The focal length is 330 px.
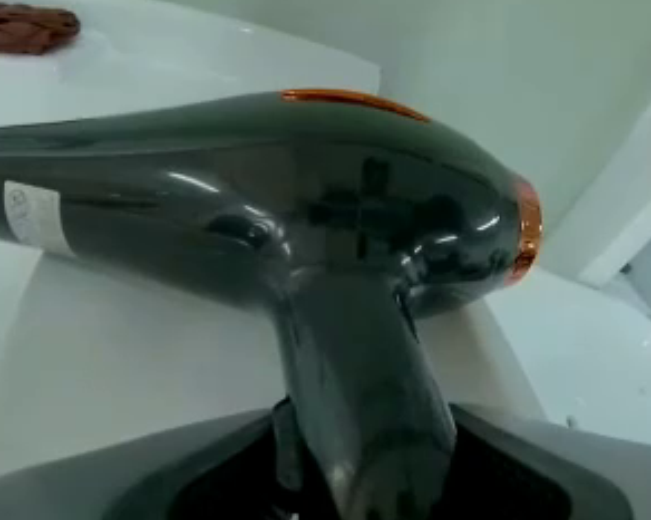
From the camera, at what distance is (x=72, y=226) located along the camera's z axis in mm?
113

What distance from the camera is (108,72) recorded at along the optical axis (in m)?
0.252

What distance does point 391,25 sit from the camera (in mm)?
469

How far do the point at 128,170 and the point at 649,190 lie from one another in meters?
1.080

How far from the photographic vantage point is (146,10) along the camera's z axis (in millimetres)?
275

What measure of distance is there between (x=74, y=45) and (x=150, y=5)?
0.090m

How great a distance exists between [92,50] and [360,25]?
0.388m

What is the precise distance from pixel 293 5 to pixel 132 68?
289 mm

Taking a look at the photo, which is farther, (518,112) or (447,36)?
(518,112)

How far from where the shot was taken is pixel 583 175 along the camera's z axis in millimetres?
777

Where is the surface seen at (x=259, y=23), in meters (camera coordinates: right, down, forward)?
(-0.106, -0.354, 0.443)

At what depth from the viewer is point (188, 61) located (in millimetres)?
297

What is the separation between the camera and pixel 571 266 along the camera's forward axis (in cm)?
85.9

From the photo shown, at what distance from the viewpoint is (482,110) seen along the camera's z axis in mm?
603

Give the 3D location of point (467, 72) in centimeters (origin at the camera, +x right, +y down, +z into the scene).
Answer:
(25.8, -35.1, 54.1)

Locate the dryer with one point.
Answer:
(248, 208)

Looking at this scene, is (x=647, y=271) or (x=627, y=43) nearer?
(x=627, y=43)

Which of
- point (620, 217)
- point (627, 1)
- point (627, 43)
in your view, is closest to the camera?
point (627, 1)
